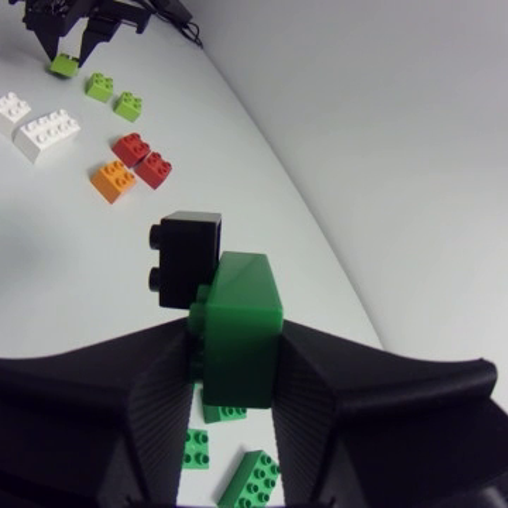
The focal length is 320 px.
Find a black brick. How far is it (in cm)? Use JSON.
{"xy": [185, 257], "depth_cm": 10.6}
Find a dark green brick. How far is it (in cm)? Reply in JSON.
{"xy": [247, 318], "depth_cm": 7.5}
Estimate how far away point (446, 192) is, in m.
0.590
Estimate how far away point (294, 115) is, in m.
0.772
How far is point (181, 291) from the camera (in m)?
0.109
